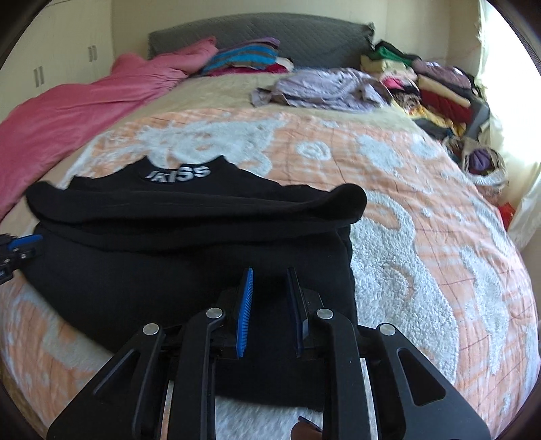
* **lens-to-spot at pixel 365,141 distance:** 374 millimeters.
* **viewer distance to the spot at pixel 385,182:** 269 millimeters.
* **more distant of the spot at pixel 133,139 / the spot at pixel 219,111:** The spot at pixel 219,111.
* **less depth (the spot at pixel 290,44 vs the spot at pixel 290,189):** The spot at pixel 290,189.
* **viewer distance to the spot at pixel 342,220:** 150 millimeters.
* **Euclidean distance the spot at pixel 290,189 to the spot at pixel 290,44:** 1800 millimeters.
